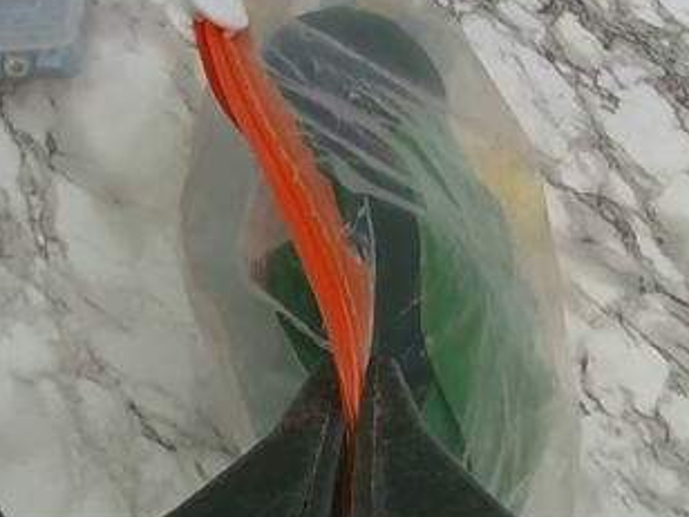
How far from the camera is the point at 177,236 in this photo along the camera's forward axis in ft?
1.396

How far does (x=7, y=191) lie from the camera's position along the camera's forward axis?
1.436 ft

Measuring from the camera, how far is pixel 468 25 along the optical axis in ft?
1.583

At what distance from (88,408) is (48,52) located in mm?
189

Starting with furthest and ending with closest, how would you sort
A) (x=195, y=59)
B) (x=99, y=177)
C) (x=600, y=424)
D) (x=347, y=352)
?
(x=195, y=59) → (x=99, y=177) → (x=600, y=424) → (x=347, y=352)

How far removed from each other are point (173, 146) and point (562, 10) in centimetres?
22.8

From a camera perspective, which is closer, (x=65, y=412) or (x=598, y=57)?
(x=65, y=412)

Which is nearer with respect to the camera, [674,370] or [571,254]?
[674,370]

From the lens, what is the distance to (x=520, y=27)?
482mm

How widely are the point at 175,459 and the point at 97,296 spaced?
0.284ft

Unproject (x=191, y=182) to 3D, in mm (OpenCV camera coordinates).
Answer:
(-74, -37, 430)

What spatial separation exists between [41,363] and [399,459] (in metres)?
0.334

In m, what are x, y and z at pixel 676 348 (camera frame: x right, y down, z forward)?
(0.155, 0.042, 0.401)

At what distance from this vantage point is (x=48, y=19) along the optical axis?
44.0cm

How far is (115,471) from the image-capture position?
378mm

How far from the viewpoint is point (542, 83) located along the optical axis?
46.6 cm

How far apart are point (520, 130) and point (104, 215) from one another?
0.208m

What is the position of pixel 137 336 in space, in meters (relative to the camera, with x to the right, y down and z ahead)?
(-0.094, 0.036, 0.405)

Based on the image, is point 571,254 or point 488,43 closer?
point 571,254

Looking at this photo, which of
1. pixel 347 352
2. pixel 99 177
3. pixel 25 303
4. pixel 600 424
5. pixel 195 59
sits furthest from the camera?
pixel 195 59

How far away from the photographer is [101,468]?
0.379m

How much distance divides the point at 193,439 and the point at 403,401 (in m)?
0.280

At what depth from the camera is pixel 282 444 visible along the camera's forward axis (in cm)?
10.4
